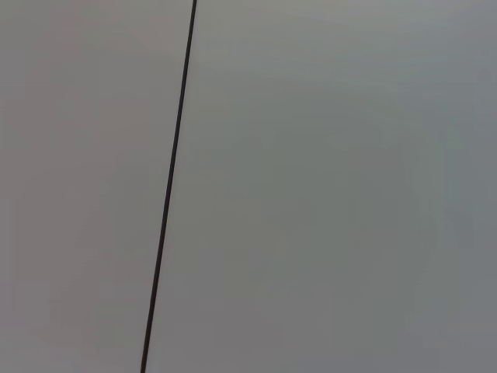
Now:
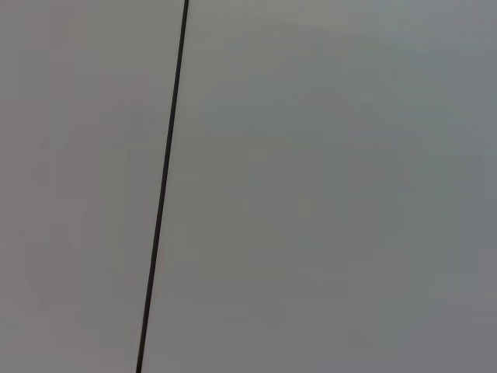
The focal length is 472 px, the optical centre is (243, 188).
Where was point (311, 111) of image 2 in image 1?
[303, 160]
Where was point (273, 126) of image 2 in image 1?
[267, 174]
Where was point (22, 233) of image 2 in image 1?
[28, 277]
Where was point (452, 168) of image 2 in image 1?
[436, 213]
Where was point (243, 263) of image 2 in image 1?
[239, 305]
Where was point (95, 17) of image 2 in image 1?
[101, 74]
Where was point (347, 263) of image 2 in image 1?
[338, 305]
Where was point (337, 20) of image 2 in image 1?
[325, 77]
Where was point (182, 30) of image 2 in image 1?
[183, 86]
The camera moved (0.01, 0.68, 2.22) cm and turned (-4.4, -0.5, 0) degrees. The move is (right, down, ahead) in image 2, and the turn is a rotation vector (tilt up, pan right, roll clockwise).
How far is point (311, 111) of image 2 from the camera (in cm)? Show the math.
Same point in image 1: (303, 160)
Lens distortion: small
With the camera's turn undone = (303, 160) rotated by (4.4, 0.5, 0) degrees = (308, 123)
Parallax in y = 123 - 111 = 12 px
Pixels from centre = 123 - 188 = -65 px
Depth = (focal length · move down - pixels from centre · move ahead) / parallax = (472 · 0.68 - (-65) · 2.22) / 12 = (320.96 - (-144.3)) / 12 = 465.26 / 12 = 38.8 cm
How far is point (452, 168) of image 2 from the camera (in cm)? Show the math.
Same point in image 1: (436, 213)
Lens distortion: small
With the camera's turn undone = (436, 213) rotated by (4.4, 0.5, 0) degrees = (441, 177)
Parallax in x = 441 - 452 = -11 px
Pixels from centre = 441 - 243 = 198 px
Depth = (focal length · move right - pixels from centre · move ahead) / parallax = (472 · 0.01 - 198 · 2.22) / (-11) = (4.72 - 439.56) / (-11) = -434.84 / (-11) = 39.5 cm
